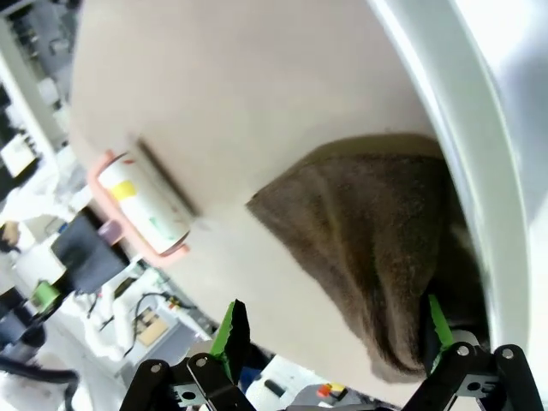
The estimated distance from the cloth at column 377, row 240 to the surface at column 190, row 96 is 15 cm.
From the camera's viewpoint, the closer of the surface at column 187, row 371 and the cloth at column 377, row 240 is the surface at column 187, row 371.
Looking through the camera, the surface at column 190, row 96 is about 19 cm away.
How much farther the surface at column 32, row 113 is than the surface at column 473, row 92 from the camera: 101 cm.
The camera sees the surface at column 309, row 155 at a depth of 16 cm.
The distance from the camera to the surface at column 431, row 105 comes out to 8 cm.
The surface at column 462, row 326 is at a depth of 15 cm.
